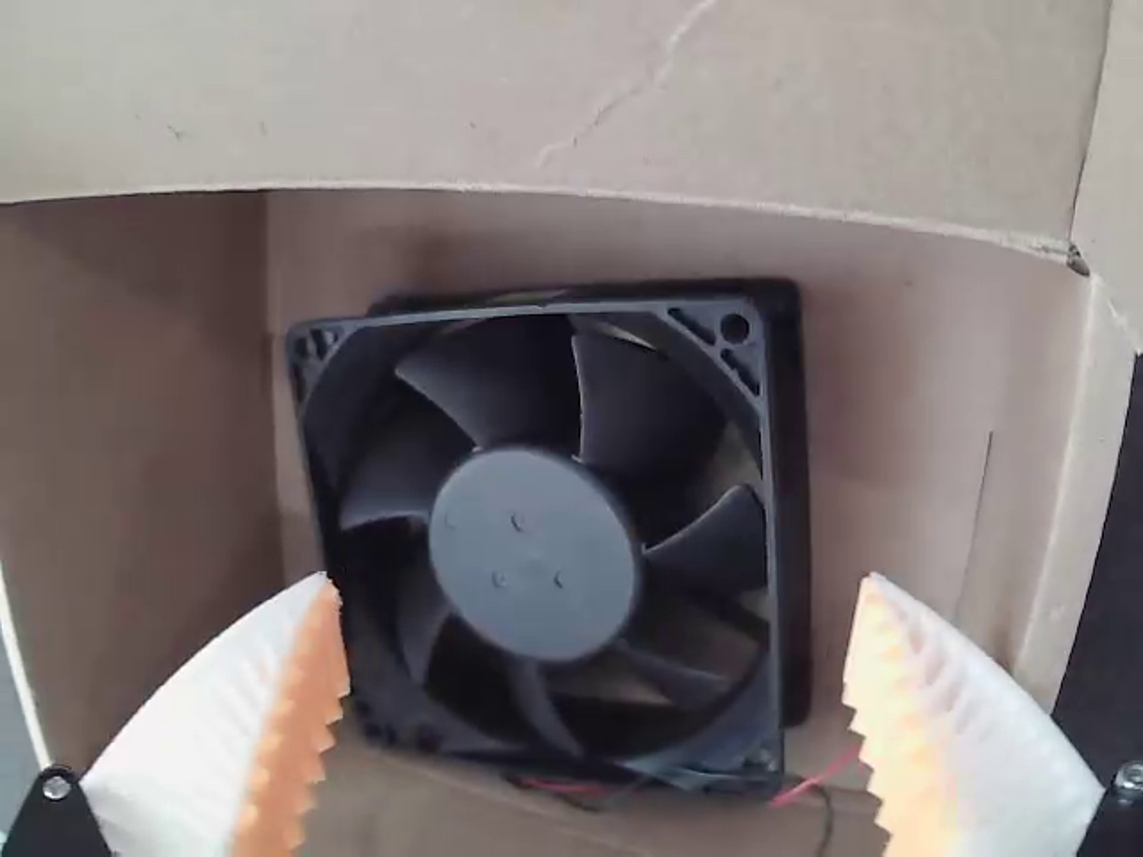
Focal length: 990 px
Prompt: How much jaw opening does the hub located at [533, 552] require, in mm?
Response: ~41 mm

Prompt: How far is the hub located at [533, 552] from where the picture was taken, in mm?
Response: ~177 mm

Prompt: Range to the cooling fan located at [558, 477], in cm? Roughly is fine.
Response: ~17 cm

